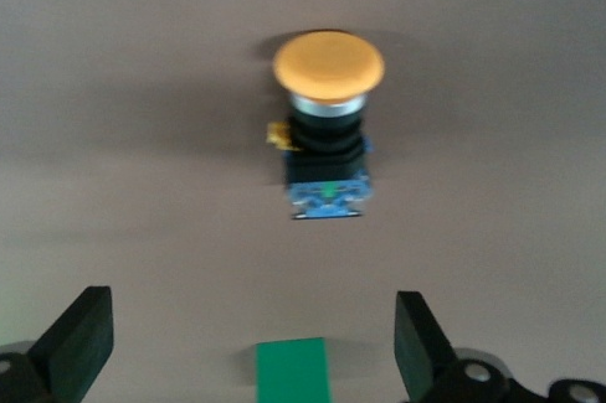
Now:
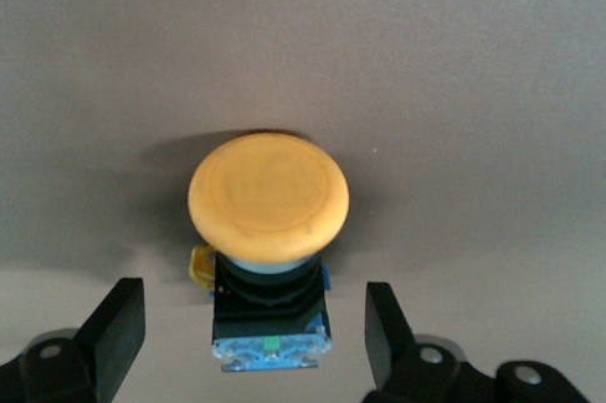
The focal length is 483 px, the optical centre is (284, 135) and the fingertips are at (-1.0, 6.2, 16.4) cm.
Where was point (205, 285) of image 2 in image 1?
[284, 147]
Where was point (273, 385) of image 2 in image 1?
[329, 237]
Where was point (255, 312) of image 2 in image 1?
[316, 158]
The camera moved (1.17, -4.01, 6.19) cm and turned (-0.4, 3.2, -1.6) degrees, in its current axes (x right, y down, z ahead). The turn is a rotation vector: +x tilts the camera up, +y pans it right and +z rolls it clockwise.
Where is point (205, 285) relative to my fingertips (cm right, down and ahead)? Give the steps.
In image 1: (284, 147)
Lens distortion: small
Corrected for the turn = (284, 147) rotated by (0.4, -3.2, 1.6) degrees = (257, 143)
Parallax in y = 143 - 285 = -142 px
Pixels from centre = 143 - 135 = 8 px
Depth = (focal length * move down - pixels from centre * move ahead) / parallax = (483 * (-4.01) - 8 * 6.19) / (-142) = (-1936.83 - 49.52) / (-142) = -1986.35 / (-142) = 14.0 cm
Right of the camera = (x - centre x) * depth / focal length = (205 - 284) * 14.0 / 483 = -2.3 cm
Down from the camera = (y - centre y) * depth / focal length = (285 - 135) * 14.0 / 483 = 4.3 cm
From the fingertips = (right, down, depth) - fingertips = (-2.3, 4.3, 14.0) - (-1.0, 6.2, 16.4) = (-1.3, -1.9, -2.4) cm
Would closing now pinch that exact spot? no
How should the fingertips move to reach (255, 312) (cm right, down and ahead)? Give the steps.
In image 1: (316, 158)
Lens distortion: small
Corrected for the turn = (316, 158) rotated by (0.4, -3.2, 1.6) degrees = (288, 155)
Parallax in y = 155 - 312 = -157 px
Pixels from centre = 155 - 135 = 20 px
Depth = (focal length * move down - pixels from centre * move ahead) / parallax = (483 * (-4.01) - 20 * 6.19) / (-157) = (-1936.83 - 123.8) / (-157) = -2060.63 / (-157) = 13.1 cm
Right of the camera = (x - centre x) * depth / focal length = (255 - 284) * 13.1 / 483 = -0.8 cm
Down from the camera = (y - centre y) * depth / focal length = (312 - 135) * 13.1 / 483 = 4.8 cm
From the fingertips = (right, down, depth) - fingertips = (-0.8, 4.8, 13.1) - (-1.0, 6.2, 16.4) = (0.2, -1.4, -3.3) cm
Would closing now pinch that exact spot? maybe
